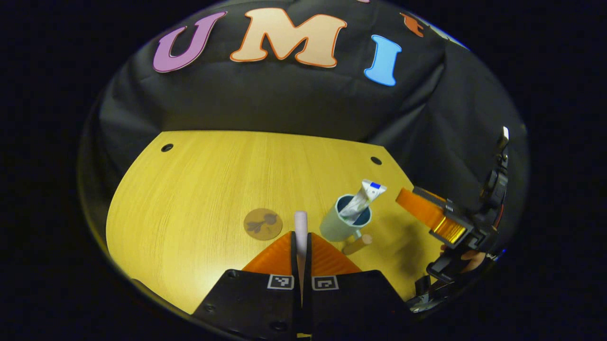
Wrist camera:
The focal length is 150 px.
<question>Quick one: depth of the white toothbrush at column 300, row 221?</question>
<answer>0.136m or so.</answer>
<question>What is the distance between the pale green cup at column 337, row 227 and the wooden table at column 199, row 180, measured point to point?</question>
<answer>That's roughly 0.392m.</answer>
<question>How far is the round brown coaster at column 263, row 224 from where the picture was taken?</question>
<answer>Looks like 0.321m.</answer>
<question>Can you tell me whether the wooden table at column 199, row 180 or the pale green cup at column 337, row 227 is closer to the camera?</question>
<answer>That would be the pale green cup.</answer>
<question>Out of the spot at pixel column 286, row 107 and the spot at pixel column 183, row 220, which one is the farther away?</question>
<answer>The farther one is the spot at pixel column 286, row 107.</answer>
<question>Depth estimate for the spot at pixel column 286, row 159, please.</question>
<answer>The camera is 0.530m from the spot at pixel column 286, row 159.</answer>
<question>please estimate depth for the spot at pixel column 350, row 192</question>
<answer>The spot at pixel column 350, row 192 sits about 0.461m away.</answer>
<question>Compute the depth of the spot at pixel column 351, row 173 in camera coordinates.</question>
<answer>Approximately 0.549m.</answer>
